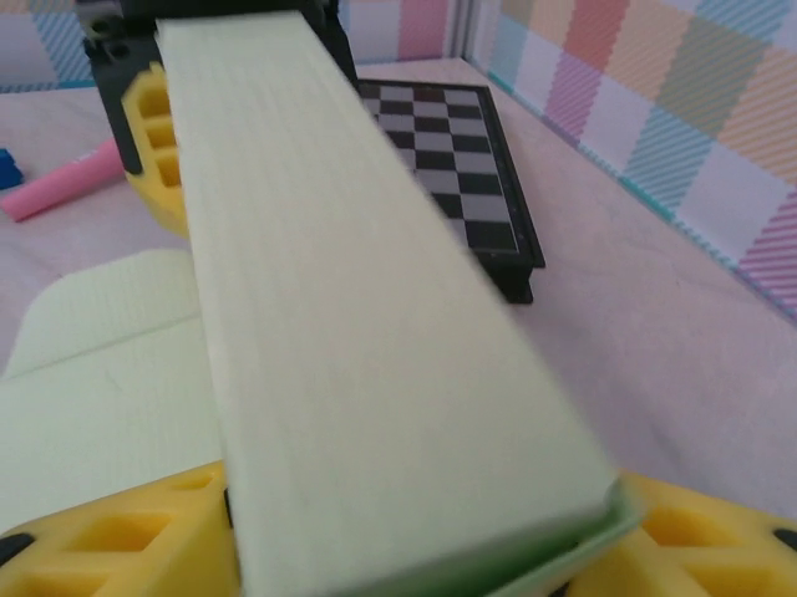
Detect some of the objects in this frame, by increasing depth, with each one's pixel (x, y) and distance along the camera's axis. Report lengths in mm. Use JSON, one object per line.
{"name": "pink marker", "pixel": [82, 175], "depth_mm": 471}
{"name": "black checkered chessboard", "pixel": [451, 137], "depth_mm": 529}

